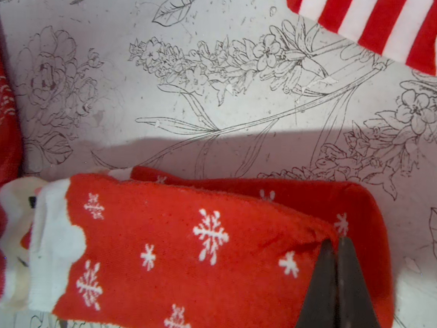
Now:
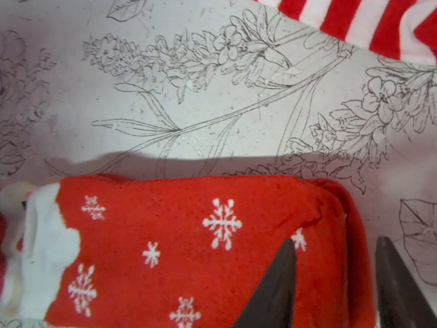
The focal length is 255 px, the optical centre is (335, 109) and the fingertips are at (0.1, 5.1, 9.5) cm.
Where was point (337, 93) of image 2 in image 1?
[371, 103]
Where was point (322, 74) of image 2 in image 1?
[357, 84]
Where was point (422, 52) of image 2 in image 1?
out of view
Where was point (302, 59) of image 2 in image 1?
[338, 70]
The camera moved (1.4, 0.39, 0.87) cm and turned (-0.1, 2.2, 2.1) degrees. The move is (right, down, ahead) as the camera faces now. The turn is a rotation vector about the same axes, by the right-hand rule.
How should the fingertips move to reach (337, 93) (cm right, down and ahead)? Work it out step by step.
Same point in image 1: (371, 103)
Lens distortion: small
Corrected for the turn = (371, 103) rotated by (0.1, -2.2, -2.1) degrees = (361, 101)
Shift in x = 361 - 337 = 24 px
Pixels from centre = 361 - 335 = 26 px
Depth = (focal length · move right - pixels from centre · move ahead) / shift = (255 · 1.4 - 26 · 0.87) / 24 = (357 - 22.62) / 24 = 334.38 / 24 = 13.9 cm
Right of the camera = (x - centre x) · depth / focal length = (337 - 335) · 13.9 / 255 = 0.1 cm
Down from the camera = (y - centre y) · depth / focal length = (93 - 109) · 13.9 / 255 = -0.9 cm
From the fingertips = (right, down, depth) - fingertips = (0.1, -0.9, 13.9) - (0.1, 5.1, 9.5) = (0.0, -6.0, 4.4) cm
If I closed now, would that point be between the fingertips? no
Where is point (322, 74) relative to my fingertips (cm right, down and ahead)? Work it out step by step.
Same point in image 1: (357, 84)
Lens distortion: small
Corrected for the turn = (357, 84) rotated by (0.1, -2.2, -2.1) degrees = (346, 83)
Shift in x = 346 - 322 = 24 px
Pixels from centre = 346 - 335 = 11 px
Depth = (focal length · move right - pixels from centre · move ahead) / shift = (255 · 1.4 - 11 · 0.87) / 24 = (357 - 9.57) / 24 = 347.43 / 24 = 14.5 cm
Right of the camera ≈ -0.7 cm
Down from the camera ≈ -1.8 cm
From the fingertips = (right, down, depth) - fingertips = (-0.7, -1.8, 14.5) - (0.1, 5.1, 9.5) = (-0.8, -6.9, 5.0) cm
If I closed now, would that point be between the fingertips? no
